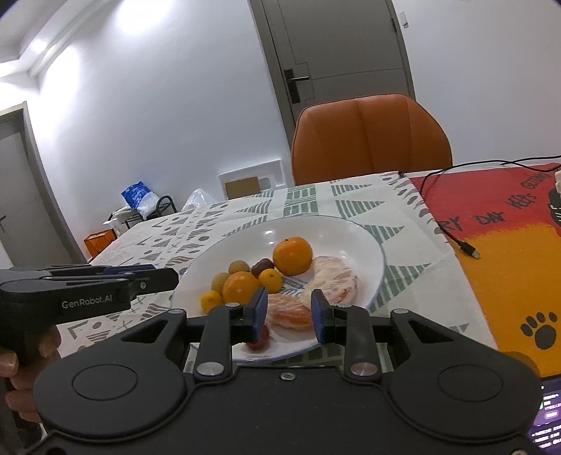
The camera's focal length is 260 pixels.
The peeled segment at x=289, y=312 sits 0.203 m from the camera.
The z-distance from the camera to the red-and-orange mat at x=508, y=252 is 0.218 m.
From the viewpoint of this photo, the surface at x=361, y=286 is 0.208 m away.
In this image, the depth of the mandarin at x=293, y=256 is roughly 0.264 m.
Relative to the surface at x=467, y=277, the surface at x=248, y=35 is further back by 1.109 m.
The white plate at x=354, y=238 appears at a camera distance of 0.264 m.
